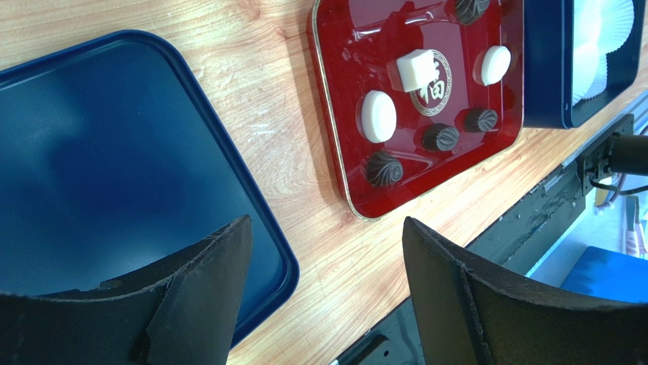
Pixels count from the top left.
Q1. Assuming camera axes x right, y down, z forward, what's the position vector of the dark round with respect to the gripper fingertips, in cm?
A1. (4.4, -3.2, 10.4)

